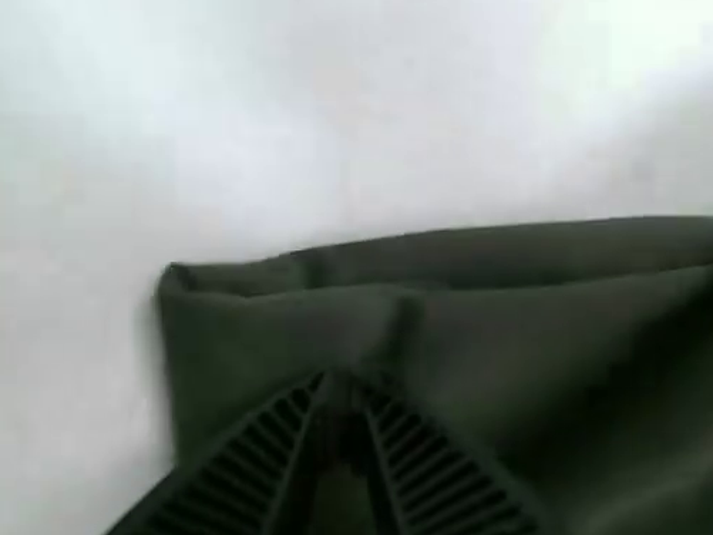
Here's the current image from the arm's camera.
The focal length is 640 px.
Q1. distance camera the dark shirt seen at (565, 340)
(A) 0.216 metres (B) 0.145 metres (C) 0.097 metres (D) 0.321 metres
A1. (B) 0.145 metres

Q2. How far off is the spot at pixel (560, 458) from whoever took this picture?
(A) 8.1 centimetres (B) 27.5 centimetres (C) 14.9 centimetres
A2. (C) 14.9 centimetres

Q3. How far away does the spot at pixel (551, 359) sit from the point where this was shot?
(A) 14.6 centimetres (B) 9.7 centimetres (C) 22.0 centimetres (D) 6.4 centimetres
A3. (A) 14.6 centimetres

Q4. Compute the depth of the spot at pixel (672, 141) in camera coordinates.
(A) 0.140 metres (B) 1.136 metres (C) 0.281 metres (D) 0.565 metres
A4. (A) 0.140 metres

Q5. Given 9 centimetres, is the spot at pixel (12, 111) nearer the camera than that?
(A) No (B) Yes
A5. (A) No

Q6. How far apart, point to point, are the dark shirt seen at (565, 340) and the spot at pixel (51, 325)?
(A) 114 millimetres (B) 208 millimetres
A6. (A) 114 millimetres

